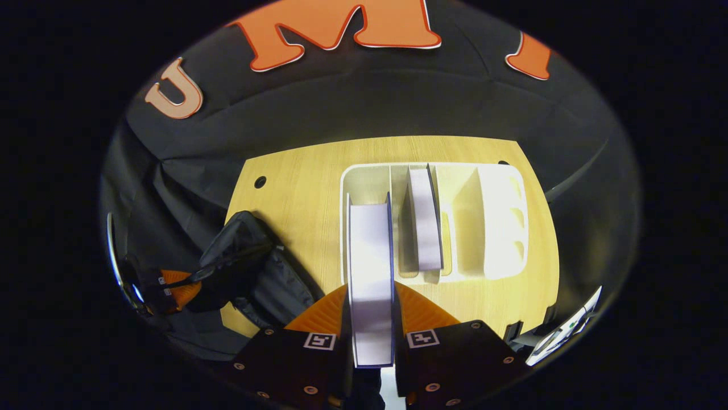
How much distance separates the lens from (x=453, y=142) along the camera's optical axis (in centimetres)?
50.9

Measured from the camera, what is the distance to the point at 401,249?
40.4 cm

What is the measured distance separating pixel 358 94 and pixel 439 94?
18.8cm

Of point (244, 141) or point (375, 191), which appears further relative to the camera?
point (244, 141)

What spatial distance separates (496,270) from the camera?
23.2 cm

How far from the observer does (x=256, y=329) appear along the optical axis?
1.376 ft

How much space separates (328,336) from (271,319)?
49.3cm

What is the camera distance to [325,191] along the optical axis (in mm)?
519

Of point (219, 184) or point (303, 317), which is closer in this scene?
point (303, 317)

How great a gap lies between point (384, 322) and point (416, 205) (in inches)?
6.04

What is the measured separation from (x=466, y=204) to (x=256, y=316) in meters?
0.637

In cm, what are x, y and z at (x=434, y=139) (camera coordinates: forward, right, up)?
(52.4, 22.2, 26.1)

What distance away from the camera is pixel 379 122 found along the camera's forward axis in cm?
46.0

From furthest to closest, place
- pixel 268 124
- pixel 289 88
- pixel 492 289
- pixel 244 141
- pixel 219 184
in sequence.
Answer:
pixel 219 184
pixel 244 141
pixel 268 124
pixel 492 289
pixel 289 88

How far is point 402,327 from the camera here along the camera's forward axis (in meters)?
0.078

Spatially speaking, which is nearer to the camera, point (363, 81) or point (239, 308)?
point (363, 81)

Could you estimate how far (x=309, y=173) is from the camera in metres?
0.556

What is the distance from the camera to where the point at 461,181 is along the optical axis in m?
0.324

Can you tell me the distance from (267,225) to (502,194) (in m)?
0.603

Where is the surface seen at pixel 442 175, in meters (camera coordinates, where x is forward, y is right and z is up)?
(0.309, 0.141, 0.071)

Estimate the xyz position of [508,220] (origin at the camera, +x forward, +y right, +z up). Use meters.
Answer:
(0.251, 0.252, -0.021)

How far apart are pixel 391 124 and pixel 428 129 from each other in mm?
121

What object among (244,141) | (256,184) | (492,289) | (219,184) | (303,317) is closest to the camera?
(303,317)
